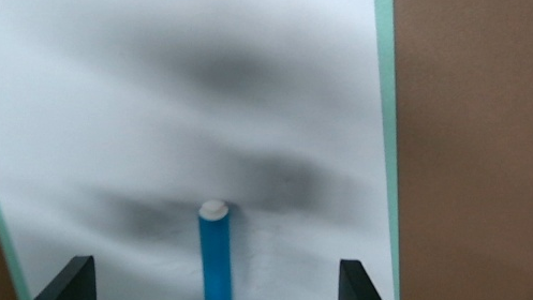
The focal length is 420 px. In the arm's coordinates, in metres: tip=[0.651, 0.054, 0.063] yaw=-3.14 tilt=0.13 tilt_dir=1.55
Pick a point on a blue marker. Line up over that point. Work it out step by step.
Blue marker: pixel (213, 215)
Where the gripper would land: (227, 204)
Gap right in the image ≈ -0.007 m
Gap up in the image ≈ -0.003 m
Image right, in the arm's axes = (cos(yaw), sin(yaw)) = (cos(-3.14), sin(-3.14)) = (-1.000, -0.002)
Image up, in the arm's axes = (-sin(yaw), cos(yaw)) = (0.002, -1.000)
Move = gap right × image right + gap up × image up = -0.007 × (-1.000, -0.002) + (-0.003) × (0.002, -1.000) = (0.007, 0.003) m
Goal = tip + move = (0.651, 0.054) + (0.007, 0.003) = (0.658, 0.057) m
Distance to move = √(0.007² + 0.003²) = 0.008 m
Lined up to begin with (within 0.02 m)? 0.008 < 0.02, so yes
